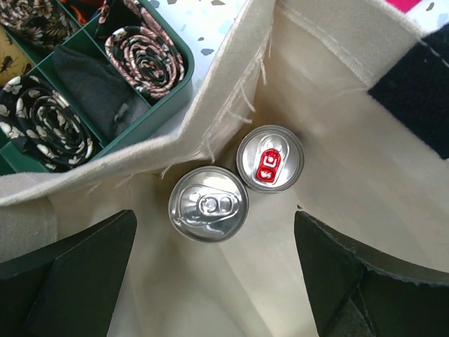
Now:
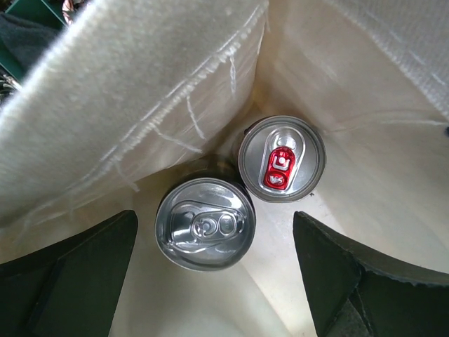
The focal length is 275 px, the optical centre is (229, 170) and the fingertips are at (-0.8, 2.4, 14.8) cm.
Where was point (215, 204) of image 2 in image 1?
[217, 188]
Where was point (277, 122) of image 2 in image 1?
[267, 130]
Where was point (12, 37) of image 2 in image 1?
[62, 63]
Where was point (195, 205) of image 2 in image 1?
[201, 188]
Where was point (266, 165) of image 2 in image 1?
[258, 163]
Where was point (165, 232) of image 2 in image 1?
[176, 208]
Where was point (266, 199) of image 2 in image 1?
[258, 191]
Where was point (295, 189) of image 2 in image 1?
[281, 184]
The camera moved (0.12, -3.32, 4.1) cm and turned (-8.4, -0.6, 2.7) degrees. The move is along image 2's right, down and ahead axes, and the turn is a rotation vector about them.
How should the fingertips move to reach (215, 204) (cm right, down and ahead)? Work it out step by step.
Same point in image 1: (217, 188)
Lens distortion: small
With the camera's turn undone = (217, 188) rotated by (8.4, 0.6, -2.7) degrees = (220, 148)
Shift in y = 148 - 204 = -56 px
Pixels from centre = 148 - 170 = -22 px
Depth = (focal length * move down - pixels from centre * move ahead) / shift = (275 * (-3.32) - (-22) * 4.1) / (-56) = (-913 - (-90.2)) / (-56) = -822.8 / (-56) = 14.7 cm
Right of the camera = (x - centre x) * depth / focal length = (215 - 229) * 14.7 / 275 = -0.7 cm
Down from the camera = (y - centre y) * depth / focal length = (204 - 170) * 14.7 / 275 = 1.8 cm
From the fingertips = (right, down, depth) - fingertips = (-0.7, 1.8, 14.7) - (-0.8, 2.4, 14.8) = (0.1, -0.6, -0.1) cm
Is that point where the fingertips would close? yes
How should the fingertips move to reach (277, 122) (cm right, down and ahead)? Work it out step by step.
Same point in image 1: (267, 130)
Lens distortion: small
With the camera's turn undone = (267, 130) rotated by (8.4, 0.6, -2.7) degrees = (268, 86)
Shift in y = 86 - 122 = -36 px
Pixels from centre = 86 - 170 = -84 px
Depth = (focal length * move down - pixels from centre * move ahead) / shift = (275 * (-3.32) - (-84) * 4.1) / (-36) = (-913 - (-344.4)) / (-36) = -568.6 / (-36) = 15.8 cm
Right of the camera = (x - centre x) * depth / focal length = (277 - 229) * 15.8 / 275 = 2.8 cm
Down from the camera = (y - centre y) * depth / focal length = (122 - 170) * 15.8 / 275 = -2.8 cm
From the fingertips = (right, down, depth) - fingertips = (2.8, -2.8, 15.8) - (-0.8, 2.4, 14.8) = (3.6, -5.2, 1.0) cm
Is that point where the fingertips would close? no
